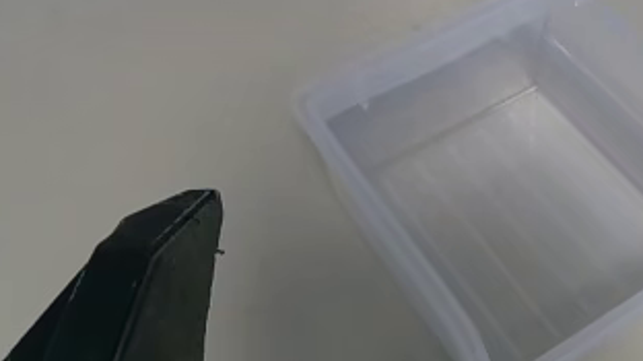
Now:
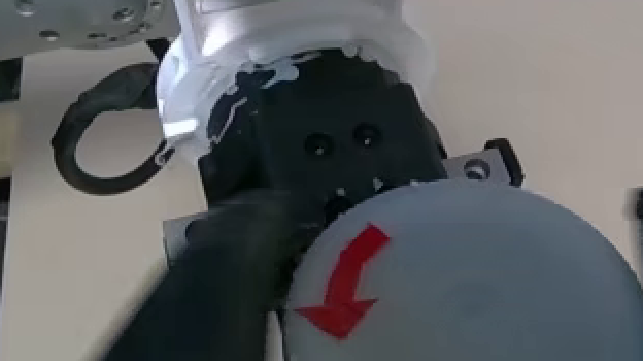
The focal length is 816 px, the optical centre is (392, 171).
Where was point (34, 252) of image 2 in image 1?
out of view
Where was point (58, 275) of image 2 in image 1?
out of view
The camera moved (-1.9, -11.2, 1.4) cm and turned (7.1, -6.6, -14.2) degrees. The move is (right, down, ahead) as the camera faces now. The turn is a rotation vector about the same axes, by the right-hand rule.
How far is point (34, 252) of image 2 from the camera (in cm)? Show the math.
In image 1: out of view, so can't triangulate
Depth: about 33.7 cm
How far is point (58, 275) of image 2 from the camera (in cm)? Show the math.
In image 1: out of view, so can't triangulate
Depth: about 32.8 cm
